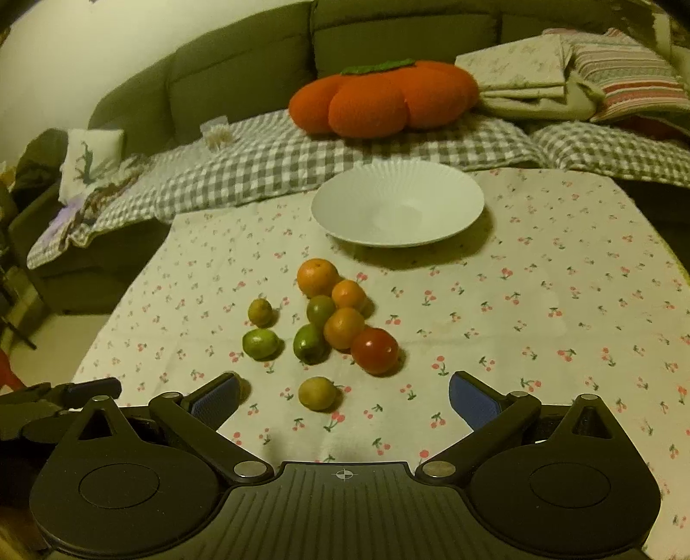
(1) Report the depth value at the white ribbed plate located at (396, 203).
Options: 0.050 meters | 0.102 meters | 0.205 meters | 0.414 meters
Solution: 0.414 meters
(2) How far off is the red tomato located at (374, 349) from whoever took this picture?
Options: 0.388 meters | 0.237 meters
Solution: 0.237 meters
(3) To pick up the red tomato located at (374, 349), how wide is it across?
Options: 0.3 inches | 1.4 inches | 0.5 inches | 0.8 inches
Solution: 1.4 inches
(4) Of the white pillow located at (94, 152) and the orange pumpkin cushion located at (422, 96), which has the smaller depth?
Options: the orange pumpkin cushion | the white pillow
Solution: the orange pumpkin cushion
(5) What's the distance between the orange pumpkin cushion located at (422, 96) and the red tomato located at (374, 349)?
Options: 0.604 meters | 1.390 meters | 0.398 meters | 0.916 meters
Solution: 0.398 meters
